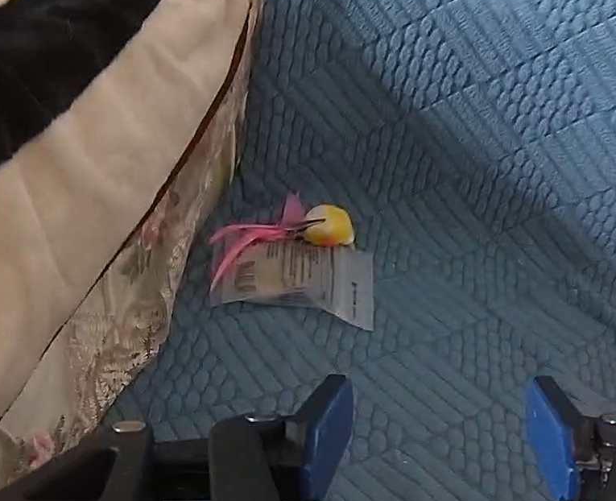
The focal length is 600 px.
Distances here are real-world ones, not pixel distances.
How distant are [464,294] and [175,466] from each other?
351 millimetres

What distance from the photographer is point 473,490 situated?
302mm

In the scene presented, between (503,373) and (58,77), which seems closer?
(58,77)

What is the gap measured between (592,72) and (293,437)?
364 millimetres

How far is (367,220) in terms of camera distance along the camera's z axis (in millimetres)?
467

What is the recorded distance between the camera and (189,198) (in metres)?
0.36

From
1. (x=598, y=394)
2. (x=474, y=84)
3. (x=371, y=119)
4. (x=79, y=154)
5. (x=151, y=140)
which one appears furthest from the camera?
(x=371, y=119)

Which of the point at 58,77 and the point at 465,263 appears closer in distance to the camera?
the point at 58,77

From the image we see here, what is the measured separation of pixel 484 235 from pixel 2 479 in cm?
37.7

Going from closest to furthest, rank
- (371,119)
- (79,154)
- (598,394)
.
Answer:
(79,154)
(598,394)
(371,119)

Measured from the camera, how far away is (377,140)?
0.45 m

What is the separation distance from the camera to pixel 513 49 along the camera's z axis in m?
0.38

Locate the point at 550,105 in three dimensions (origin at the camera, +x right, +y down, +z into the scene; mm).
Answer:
(167, -103, 393)

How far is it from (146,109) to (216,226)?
0.16m

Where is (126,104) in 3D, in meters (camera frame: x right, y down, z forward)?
(-0.091, -0.070, 0.285)

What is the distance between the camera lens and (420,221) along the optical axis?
467 mm

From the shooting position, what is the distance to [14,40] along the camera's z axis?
9.92 inches

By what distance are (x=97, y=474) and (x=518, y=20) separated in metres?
0.37

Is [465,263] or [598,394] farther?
[465,263]

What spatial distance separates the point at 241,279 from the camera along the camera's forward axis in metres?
0.39

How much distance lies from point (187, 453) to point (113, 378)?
0.787ft

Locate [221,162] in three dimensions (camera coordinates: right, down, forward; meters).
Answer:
(-0.064, -0.063, 0.433)

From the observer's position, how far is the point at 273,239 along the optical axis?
0.43 m
